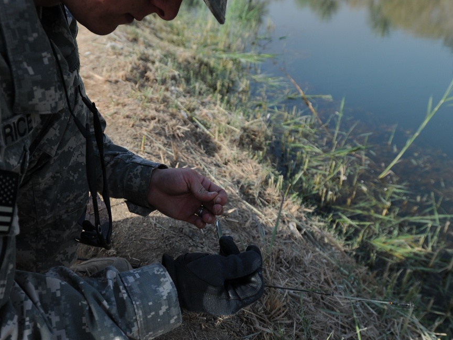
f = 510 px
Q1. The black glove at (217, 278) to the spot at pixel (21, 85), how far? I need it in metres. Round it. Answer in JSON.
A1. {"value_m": 0.31}

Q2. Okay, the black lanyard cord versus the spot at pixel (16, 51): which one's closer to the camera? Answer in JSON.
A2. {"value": "spot at pixel (16, 51)"}

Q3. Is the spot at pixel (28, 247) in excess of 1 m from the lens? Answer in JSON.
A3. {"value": false}

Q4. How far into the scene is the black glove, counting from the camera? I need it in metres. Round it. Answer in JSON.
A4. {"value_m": 0.61}

